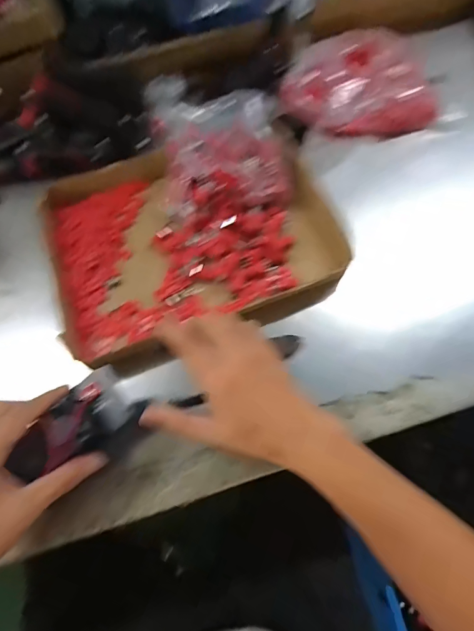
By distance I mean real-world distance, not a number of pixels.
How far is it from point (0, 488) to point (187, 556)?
33.6cm

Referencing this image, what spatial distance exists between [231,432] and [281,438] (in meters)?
0.04

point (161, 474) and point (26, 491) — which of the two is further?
point (161, 474)

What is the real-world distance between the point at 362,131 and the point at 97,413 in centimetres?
48.5

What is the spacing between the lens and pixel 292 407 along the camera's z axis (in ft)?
0.88

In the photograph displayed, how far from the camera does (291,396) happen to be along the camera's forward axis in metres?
0.27

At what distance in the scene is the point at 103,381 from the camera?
0.999 ft

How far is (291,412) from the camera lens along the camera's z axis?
267mm

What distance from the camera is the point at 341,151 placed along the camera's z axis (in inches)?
20.25

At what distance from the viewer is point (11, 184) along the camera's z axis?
471mm

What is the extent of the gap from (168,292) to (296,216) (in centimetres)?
18.1

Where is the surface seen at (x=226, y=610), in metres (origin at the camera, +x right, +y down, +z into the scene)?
(-0.014, 0.392, 0.471)

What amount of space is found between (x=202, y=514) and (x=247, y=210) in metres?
0.42

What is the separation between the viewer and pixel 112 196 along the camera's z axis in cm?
43.7

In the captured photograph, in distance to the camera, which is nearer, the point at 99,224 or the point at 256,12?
the point at 99,224

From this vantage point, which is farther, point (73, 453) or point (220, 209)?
point (220, 209)

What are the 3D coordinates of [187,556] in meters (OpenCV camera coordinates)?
(-0.068, 0.331, 0.486)

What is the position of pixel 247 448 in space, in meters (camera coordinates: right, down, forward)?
(0.008, 0.099, 0.264)

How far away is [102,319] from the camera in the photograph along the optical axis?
1.235 feet

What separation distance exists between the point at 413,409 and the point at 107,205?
1.352 feet

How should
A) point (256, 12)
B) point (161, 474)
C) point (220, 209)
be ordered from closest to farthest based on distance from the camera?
point (161, 474) < point (220, 209) < point (256, 12)

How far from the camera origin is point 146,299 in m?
0.38

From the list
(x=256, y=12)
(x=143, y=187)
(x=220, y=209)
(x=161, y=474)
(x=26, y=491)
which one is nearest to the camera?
(x=26, y=491)
